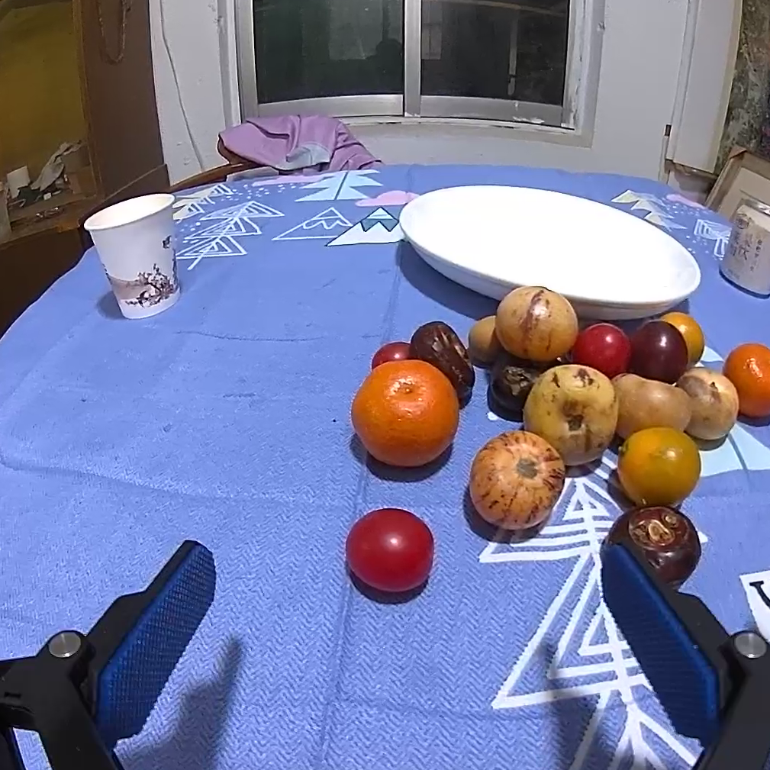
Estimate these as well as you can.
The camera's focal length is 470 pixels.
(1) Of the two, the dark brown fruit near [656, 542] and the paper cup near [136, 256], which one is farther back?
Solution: The paper cup.
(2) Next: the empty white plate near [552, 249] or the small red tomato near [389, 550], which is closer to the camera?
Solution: The small red tomato.
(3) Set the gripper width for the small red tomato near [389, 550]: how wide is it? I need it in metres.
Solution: 0.031 metres.
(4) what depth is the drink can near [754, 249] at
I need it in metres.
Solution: 0.352 metres.
